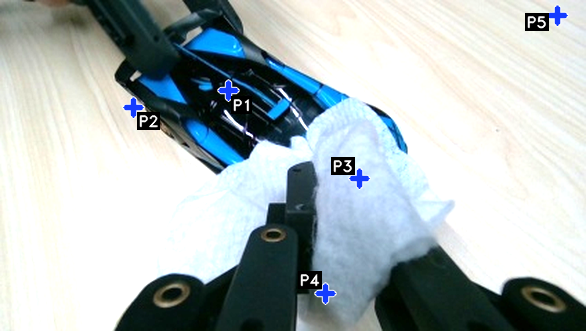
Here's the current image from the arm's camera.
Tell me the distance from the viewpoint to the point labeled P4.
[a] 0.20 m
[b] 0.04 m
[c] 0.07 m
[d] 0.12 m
c
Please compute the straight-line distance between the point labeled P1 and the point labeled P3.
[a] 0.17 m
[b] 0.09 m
b
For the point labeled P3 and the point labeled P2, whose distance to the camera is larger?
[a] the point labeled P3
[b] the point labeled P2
b
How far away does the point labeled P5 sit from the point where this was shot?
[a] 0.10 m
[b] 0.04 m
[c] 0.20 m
c
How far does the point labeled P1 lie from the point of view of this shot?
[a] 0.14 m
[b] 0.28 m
a
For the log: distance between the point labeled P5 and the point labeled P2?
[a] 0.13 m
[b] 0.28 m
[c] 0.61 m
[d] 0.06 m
b
